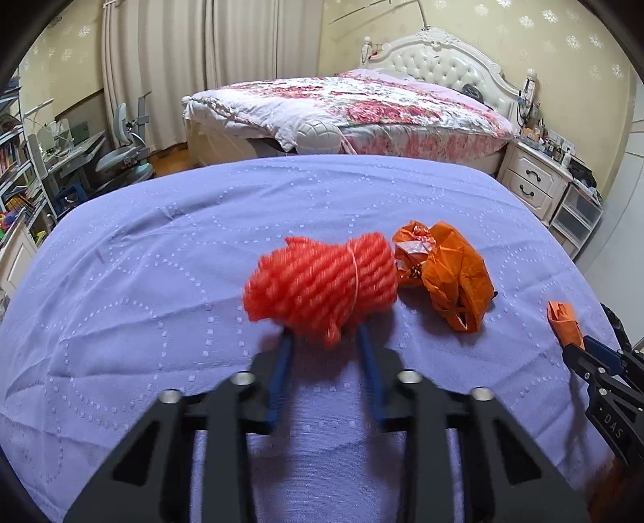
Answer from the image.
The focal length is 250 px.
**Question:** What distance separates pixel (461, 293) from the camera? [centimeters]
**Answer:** The depth is 12.4 cm.

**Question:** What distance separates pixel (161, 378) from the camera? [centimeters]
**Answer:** The depth is 10.8 cm.

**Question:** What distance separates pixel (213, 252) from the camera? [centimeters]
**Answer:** The depth is 17.8 cm.

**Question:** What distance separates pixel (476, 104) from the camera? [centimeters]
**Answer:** The depth is 116.5 cm.

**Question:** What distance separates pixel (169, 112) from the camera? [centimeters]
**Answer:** The depth is 173.3 cm.

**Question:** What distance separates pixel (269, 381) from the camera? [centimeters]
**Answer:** The depth is 7.7 cm.

